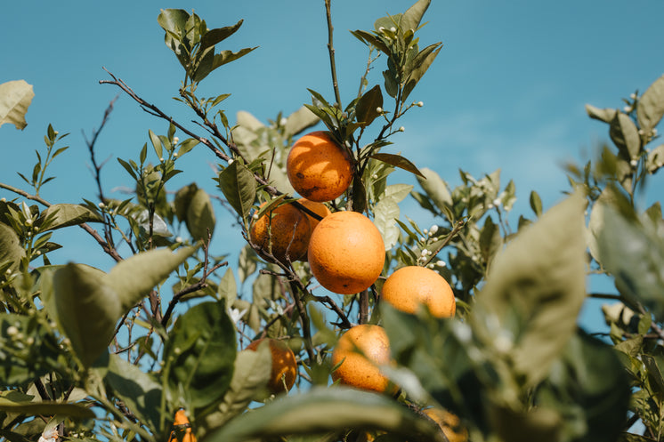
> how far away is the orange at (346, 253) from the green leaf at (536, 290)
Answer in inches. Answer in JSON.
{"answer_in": 11.6}
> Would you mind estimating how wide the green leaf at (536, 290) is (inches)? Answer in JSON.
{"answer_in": 1.9}
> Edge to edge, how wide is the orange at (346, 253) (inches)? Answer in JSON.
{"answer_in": 2.8}
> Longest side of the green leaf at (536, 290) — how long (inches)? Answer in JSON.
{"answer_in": 3.7}
